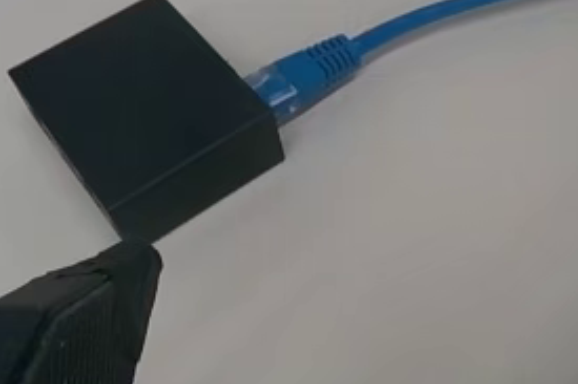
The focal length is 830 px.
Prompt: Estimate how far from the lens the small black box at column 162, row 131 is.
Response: Approximately 8.0 inches.

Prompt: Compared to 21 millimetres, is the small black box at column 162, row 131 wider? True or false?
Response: True.

